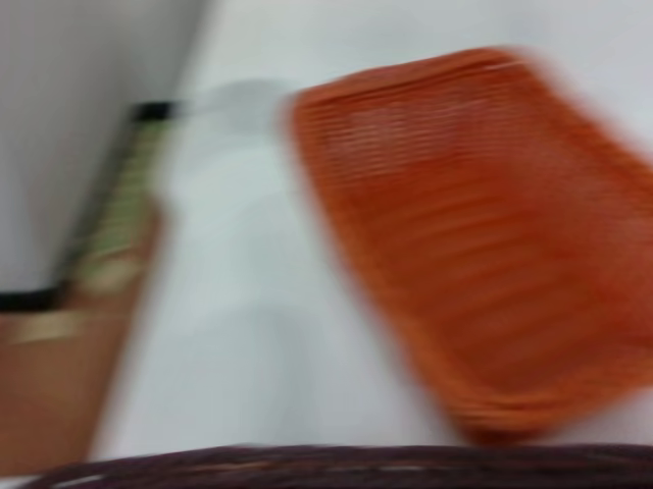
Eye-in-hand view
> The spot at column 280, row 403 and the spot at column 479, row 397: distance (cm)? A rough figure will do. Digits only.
13
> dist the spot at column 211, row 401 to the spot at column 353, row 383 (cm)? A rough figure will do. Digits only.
8
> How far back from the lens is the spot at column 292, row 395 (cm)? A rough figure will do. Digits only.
36
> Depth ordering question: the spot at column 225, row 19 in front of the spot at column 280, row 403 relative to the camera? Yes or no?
no
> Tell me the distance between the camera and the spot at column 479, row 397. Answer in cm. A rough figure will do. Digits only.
27
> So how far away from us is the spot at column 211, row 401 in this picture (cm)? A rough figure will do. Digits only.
36
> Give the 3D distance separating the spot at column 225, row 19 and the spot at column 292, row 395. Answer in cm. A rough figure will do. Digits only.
54
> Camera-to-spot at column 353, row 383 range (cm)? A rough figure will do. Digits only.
37
